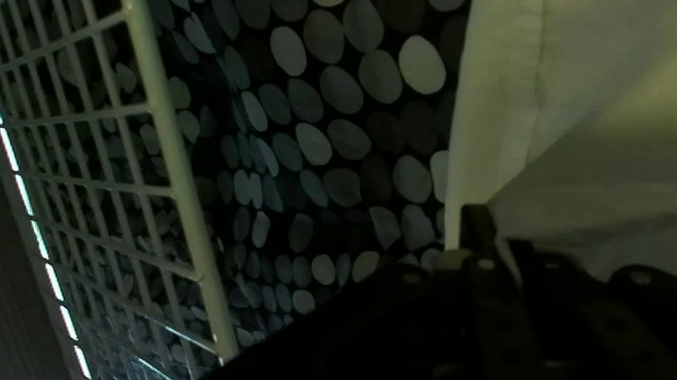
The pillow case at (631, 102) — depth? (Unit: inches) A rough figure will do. From the viewpoint of this photo, the pillow case at (631, 102) is 7 in away.
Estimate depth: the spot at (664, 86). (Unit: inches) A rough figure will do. The spot at (664, 86) has a depth from the camera of 7 in.
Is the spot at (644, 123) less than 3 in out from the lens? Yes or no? No
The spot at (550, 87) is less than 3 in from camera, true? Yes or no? No
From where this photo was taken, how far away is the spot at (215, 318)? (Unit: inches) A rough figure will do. The camera is separated from the spot at (215, 318) by 7 in.
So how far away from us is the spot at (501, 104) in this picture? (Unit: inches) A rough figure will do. The spot at (501, 104) is at a depth of 9 in.
